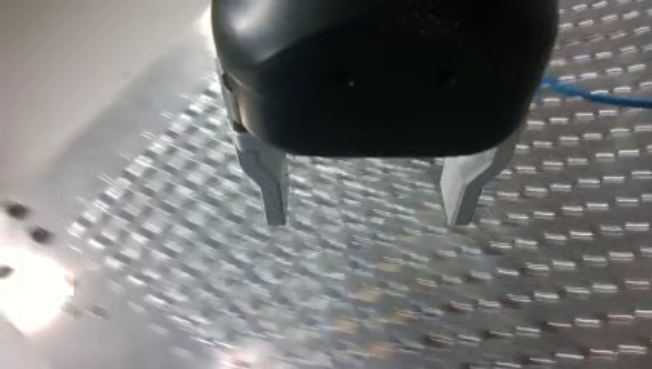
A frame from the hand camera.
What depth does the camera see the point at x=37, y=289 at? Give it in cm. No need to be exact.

I'd estimate 28cm.

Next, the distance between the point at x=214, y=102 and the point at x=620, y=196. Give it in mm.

My estimate is 256mm.

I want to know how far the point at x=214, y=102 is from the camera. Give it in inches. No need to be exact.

Looks like 13in.

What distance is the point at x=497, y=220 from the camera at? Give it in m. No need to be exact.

That's 0.25m.

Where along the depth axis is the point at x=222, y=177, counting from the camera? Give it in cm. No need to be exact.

30cm or so.

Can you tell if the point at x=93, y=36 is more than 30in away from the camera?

no

